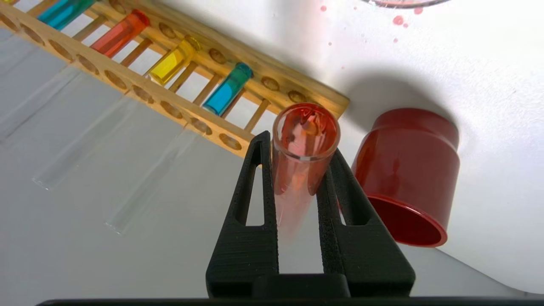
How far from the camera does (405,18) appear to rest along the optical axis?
0.169 meters

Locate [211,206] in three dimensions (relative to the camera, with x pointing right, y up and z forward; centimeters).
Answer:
(-8.5, -8.3, 40.7)

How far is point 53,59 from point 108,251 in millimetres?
339

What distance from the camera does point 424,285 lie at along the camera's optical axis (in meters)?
0.413

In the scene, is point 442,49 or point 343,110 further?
point 343,110

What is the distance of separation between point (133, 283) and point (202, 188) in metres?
0.153

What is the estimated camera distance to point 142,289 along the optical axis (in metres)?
0.359

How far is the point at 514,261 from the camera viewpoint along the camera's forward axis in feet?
1.164

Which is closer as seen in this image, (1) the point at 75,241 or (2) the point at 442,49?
(2) the point at 442,49

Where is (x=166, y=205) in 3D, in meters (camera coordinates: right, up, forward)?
(-0.150, -0.080, 0.400)

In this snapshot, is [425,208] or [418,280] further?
[418,280]

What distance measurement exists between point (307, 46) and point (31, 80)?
472 millimetres

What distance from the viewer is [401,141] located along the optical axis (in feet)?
0.674

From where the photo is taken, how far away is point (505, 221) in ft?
0.963

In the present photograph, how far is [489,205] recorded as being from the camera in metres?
0.283

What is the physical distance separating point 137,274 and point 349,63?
0.367 meters

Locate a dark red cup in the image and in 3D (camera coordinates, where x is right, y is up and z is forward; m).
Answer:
(407, 170), at (0.097, -0.014, 0.191)

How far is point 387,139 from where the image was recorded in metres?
0.213
